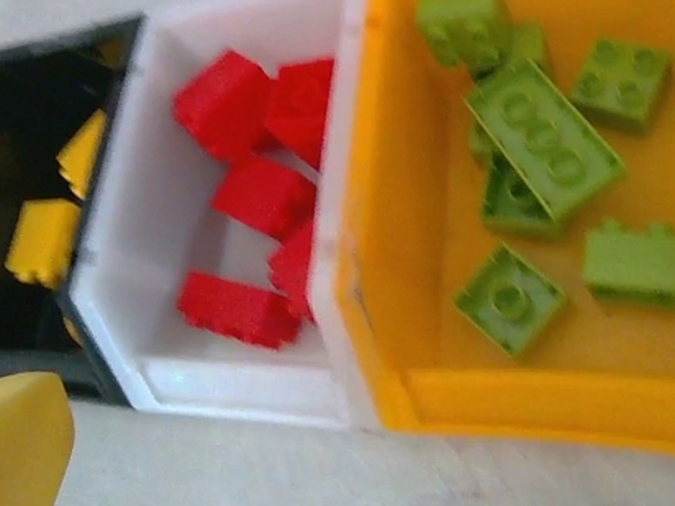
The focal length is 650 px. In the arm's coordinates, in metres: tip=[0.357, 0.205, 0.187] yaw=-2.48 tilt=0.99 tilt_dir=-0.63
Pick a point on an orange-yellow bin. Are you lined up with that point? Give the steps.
Orange-yellow bin: pixel (551, 406)
Where the gripper would land if lowered vertically: (556, 448)
Offset right in the image ≈ 0.002 m
Offset up in the image ≈ 0.011 m
Image right, in the arm's axes = (cos(yaw), sin(yaw)) = (cos(-2.48), sin(-2.48)) = (-0.789, -0.614)
Image up, in the arm's axes = (-sin(yaw), cos(yaw)) = (0.614, -0.789)
Move = offset right × image right + offset up × image up = 0.002 × (-0.789, -0.614) + 0.011 × (0.614, -0.789) = (0.005, -0.010) m
Goal = tip + move = (0.357, 0.205) + (0.005, -0.010) = (0.362, 0.195) m
Distance to move = √(0.005² + (-0.010)²) = 0.011 m
Lined up (within 0.02 m)? 0.011 < 0.02, so yes
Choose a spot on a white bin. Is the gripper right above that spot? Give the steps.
White bin: pixel (225, 385)
Where the gripper would land if lowered vertically: (556, 448)
Offset right in the image ≈ -0.124 m
Offset up in the image ≈ 0.026 m
Image right, in the arm's axes = (cos(yaw), sin(yaw)) = (cos(-2.48), sin(-2.48)) = (-0.789, -0.614)
Image up, in the arm's axes = (-sin(yaw), cos(yaw)) = (0.614, -0.789)
Move = offset right × image right + offset up × image up = -0.124 × (-0.789, -0.614) + 0.026 × (0.614, -0.789) = (0.114, 0.056) m
Goal = tip + move = (0.357, 0.205) + (0.114, 0.056) = (0.471, 0.261) m
Distance to move = √(0.114² + 0.056²) = 0.127 m
Lined up (within 0.02 m)? 0.127 ≥ 0.02, so no
